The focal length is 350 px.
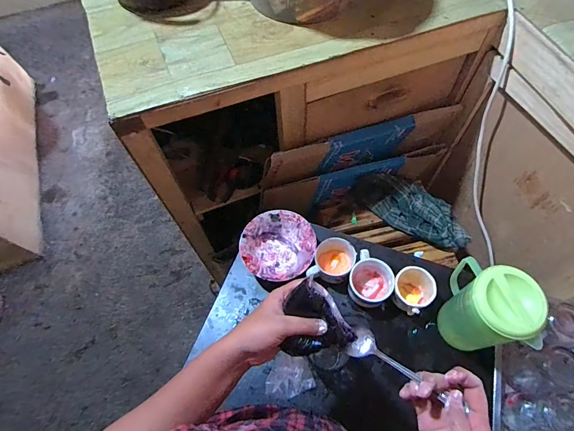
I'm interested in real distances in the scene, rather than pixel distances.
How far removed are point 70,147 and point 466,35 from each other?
1983 millimetres

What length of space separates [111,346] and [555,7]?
1.793 metres

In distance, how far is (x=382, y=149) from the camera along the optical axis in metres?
0.882

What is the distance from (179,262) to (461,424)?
4.720 ft

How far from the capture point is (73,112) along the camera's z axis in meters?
2.082

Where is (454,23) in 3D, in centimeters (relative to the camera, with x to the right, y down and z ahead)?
(32.9, -37.5, 66.6)

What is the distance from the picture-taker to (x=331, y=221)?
962 millimetres

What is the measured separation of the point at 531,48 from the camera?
2.163 ft

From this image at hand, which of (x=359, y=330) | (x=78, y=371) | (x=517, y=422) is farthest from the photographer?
(x=78, y=371)

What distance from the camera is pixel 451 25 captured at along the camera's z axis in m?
0.667

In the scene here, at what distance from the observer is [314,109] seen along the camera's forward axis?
2.390 feet

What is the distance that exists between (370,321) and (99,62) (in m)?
0.700

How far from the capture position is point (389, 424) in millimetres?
625

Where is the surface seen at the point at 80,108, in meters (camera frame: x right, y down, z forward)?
(-1.169, -0.609, 2.092)

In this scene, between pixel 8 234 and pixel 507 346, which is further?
pixel 8 234

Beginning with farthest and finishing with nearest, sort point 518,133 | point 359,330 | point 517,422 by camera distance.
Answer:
1. point 518,133
2. point 517,422
3. point 359,330

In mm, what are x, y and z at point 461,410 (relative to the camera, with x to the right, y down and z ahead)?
(168, 187, 325)

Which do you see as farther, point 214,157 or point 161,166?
point 214,157

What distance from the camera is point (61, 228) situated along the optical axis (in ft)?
5.843

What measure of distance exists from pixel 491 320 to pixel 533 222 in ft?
1.517

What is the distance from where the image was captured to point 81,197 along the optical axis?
6.082ft

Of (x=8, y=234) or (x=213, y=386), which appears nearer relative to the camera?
(x=213, y=386)

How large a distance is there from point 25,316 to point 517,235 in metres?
1.903
